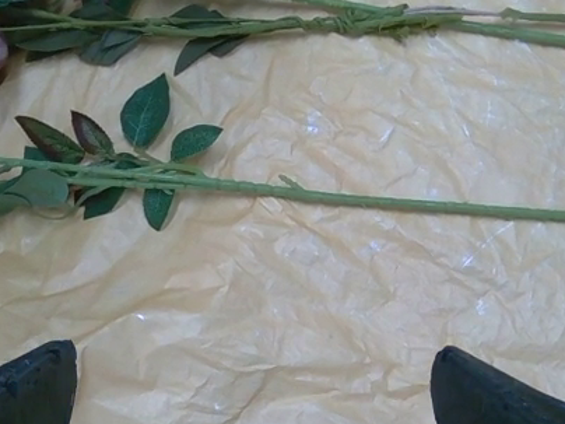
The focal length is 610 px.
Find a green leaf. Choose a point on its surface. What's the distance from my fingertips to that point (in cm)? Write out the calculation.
Where the fingertips would meet: at (250, 357), depth ≈ 14.9 cm
Green leaf: at (146, 108), depth ≈ 33.6 cm
Forward = object depth - fingertip depth = 33.6 - 14.9 = 18.7 cm
Right of the fingertips ≈ -6.1 cm
Down from the fingertips ≈ -11.6 cm
Total distance = √(forward² + right² + down²) = √(18.7² + (-6.1)² + (-11.6)²) = 22.8 cm
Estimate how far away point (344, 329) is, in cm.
30.9
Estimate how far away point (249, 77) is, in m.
0.34
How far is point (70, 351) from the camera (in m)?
0.15
